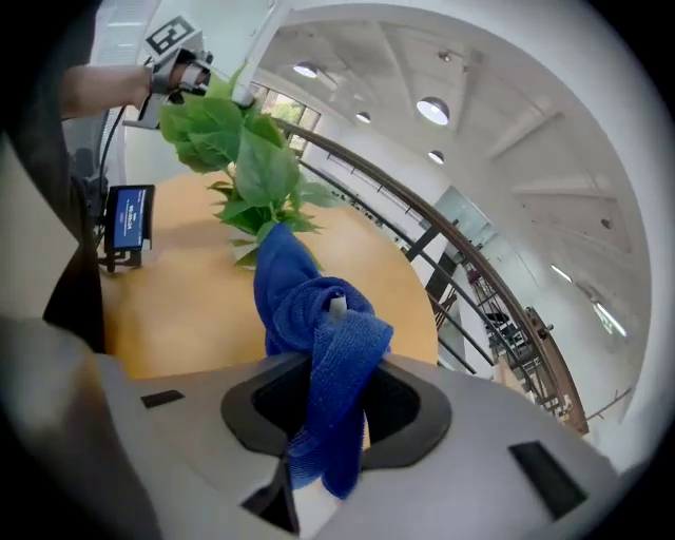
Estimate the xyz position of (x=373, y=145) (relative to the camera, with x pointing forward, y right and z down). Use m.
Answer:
(5.249, 1.382, -4.996)

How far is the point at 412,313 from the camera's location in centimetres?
46.5

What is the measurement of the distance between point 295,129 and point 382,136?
19.772 ft

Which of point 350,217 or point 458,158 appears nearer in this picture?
point 350,217

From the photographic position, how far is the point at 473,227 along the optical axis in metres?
5.06

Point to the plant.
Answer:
(248, 159)

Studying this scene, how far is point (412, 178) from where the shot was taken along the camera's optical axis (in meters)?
5.21

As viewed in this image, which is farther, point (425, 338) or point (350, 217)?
point (350, 217)

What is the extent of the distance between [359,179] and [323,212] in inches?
266.59

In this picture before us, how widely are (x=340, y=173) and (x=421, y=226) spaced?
13.757ft

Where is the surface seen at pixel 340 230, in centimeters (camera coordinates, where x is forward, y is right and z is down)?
(62.5, 0.6, -16.5)

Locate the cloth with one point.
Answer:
(317, 328)

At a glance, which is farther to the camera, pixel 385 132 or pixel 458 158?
pixel 385 132

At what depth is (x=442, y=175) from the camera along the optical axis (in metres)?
4.66

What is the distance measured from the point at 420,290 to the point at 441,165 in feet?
21.15

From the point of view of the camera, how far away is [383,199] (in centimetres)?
625.5

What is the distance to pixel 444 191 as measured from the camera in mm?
4875

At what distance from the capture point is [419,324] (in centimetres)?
44.4

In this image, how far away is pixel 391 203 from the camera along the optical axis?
611.9 cm
